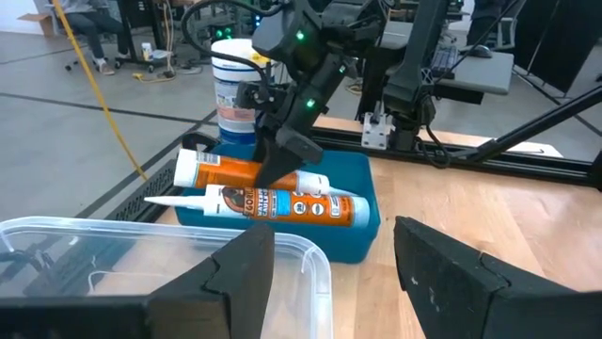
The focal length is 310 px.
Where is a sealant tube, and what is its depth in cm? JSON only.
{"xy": [258, 203], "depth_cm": 36.1}
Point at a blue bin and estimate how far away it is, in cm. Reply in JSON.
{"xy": [343, 241], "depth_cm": 36.6}
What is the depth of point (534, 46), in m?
3.605
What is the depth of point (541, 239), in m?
0.441
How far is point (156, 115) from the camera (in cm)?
283.5
